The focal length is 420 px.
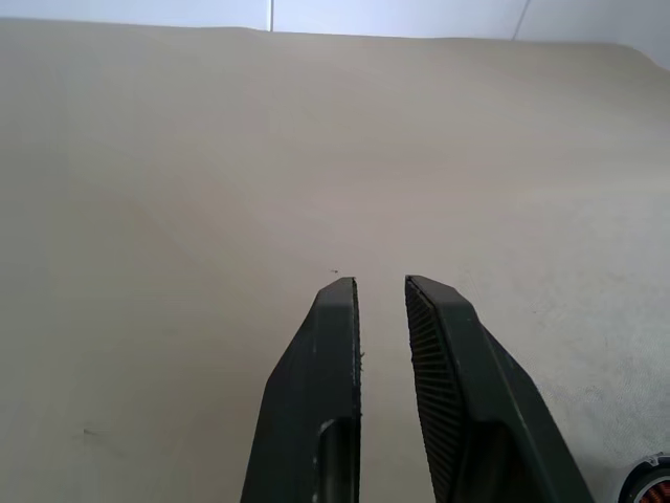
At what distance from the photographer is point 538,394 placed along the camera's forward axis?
0.204ft

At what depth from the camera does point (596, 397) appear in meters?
0.21

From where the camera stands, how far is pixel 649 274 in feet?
0.94

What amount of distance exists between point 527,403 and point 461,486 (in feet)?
0.06

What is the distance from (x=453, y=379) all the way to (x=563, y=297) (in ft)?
0.76

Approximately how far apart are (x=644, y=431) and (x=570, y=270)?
109 millimetres

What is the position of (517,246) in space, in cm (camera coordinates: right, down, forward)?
(12.8, -0.5, 28.8)

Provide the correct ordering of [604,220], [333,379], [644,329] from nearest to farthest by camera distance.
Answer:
[333,379]
[644,329]
[604,220]

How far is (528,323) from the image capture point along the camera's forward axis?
237 millimetres

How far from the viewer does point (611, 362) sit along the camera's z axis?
22.5 cm

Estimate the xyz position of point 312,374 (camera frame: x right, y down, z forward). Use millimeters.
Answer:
(-3, 19, 63)

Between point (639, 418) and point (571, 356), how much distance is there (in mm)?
40

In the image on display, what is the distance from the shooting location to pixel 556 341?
0.23 meters

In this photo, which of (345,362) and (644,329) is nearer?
(345,362)

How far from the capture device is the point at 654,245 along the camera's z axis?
1.022ft

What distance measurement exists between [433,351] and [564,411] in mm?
170

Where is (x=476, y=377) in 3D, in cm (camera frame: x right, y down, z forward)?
(2.1, 1.9, 6.2)

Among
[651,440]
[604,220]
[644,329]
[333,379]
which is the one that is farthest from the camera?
[604,220]

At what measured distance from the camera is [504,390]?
61 mm

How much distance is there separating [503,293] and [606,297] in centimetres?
7.3

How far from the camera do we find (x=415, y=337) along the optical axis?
86 mm

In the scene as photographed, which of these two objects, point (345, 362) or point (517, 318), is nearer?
point (345, 362)
